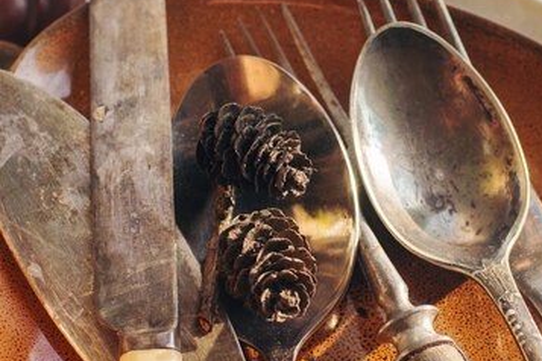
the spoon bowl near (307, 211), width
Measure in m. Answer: around 0.040 m
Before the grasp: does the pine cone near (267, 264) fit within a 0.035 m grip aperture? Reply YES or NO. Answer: YES
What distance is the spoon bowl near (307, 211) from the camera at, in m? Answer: around 0.360 m
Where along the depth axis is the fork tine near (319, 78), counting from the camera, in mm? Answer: around 385 mm
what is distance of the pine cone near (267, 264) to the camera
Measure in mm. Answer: around 338 mm
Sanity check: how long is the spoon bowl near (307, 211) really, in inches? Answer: around 2.5 in
